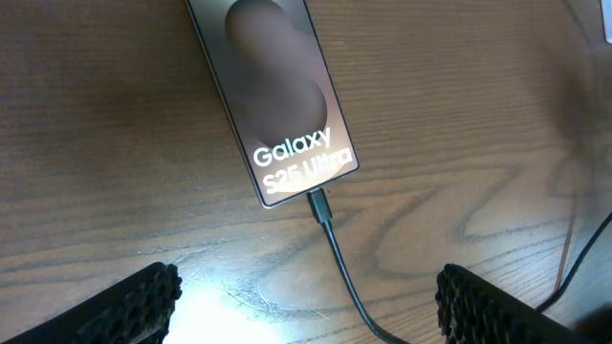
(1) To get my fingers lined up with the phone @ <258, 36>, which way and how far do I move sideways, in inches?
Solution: Left: 1.3in
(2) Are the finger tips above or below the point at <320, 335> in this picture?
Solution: Above
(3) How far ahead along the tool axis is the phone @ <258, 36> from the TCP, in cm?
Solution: 15.0cm
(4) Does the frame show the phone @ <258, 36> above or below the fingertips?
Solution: Above
